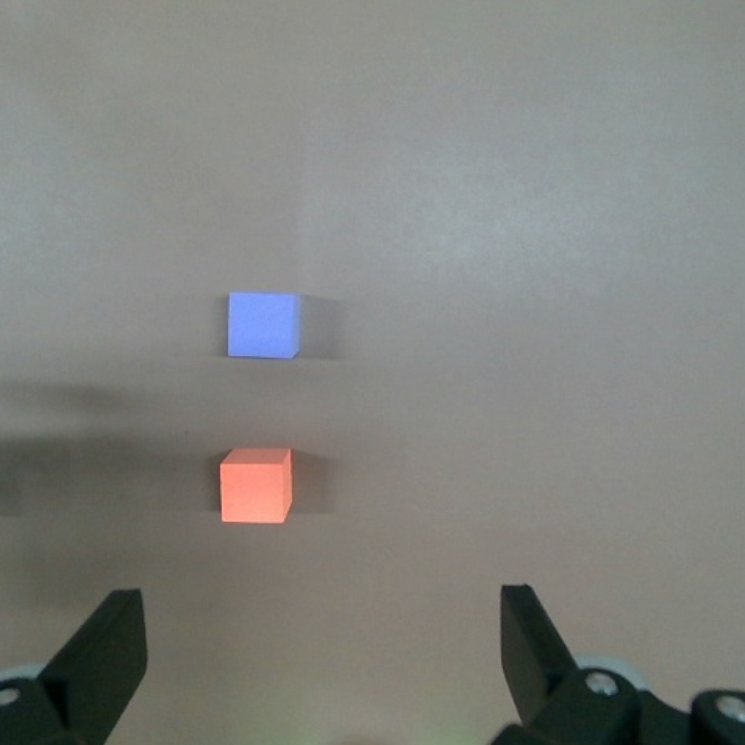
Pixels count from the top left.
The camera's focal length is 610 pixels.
The off-center distance of the purple block at (x=263, y=327) from the gripper centerline is 78 mm left.
The forward offset of the orange block at (x=253, y=486) from the gripper's fingertips along the approach axis is 419 mm.
According to the wrist camera, the purple block at (x=263, y=327) sits relative to the claw's center line at 59 mm up.
